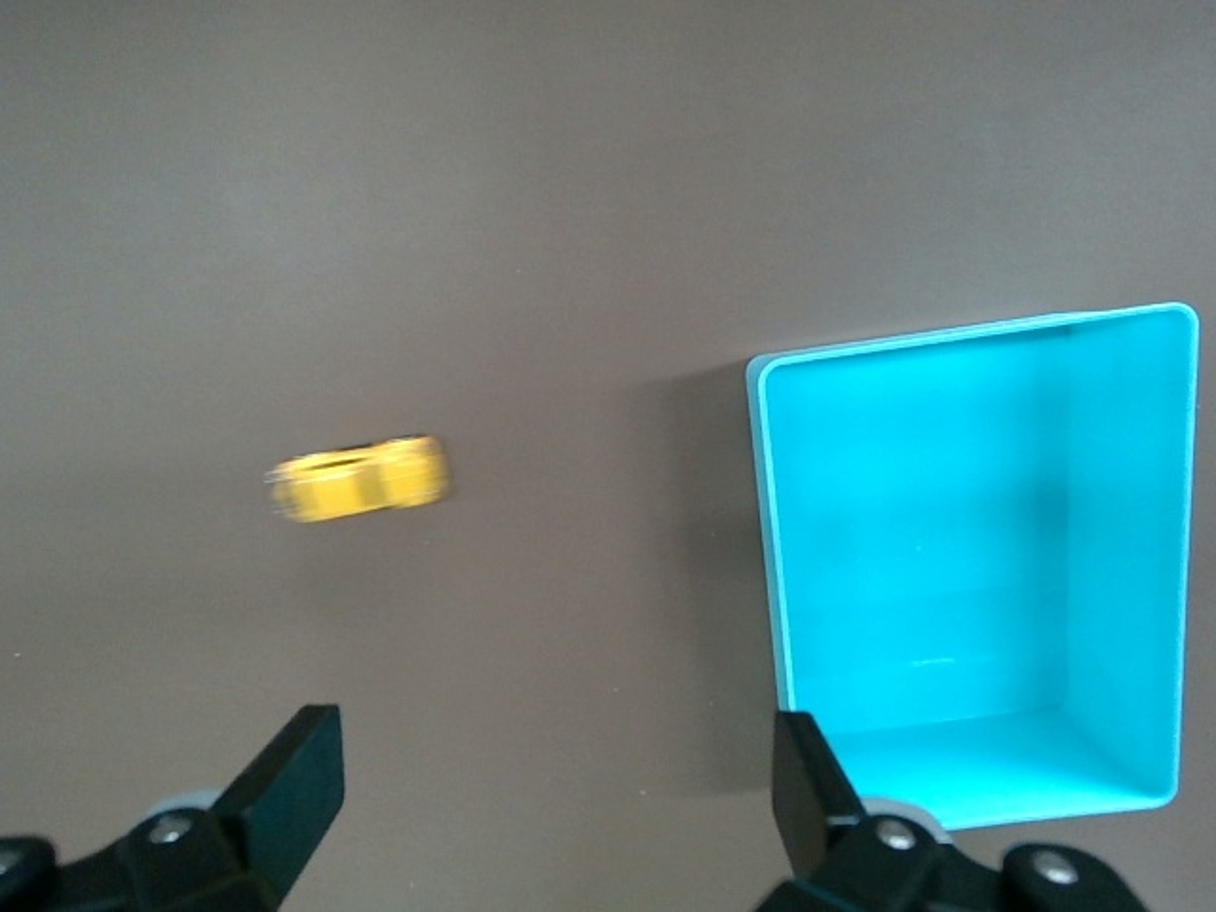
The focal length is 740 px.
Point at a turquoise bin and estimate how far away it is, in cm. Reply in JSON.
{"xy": [977, 485], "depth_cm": 52.5}
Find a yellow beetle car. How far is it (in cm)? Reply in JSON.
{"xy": [399, 474], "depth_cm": 50.1}
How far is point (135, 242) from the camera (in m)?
0.488
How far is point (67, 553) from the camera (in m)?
0.539
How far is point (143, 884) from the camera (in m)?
0.095
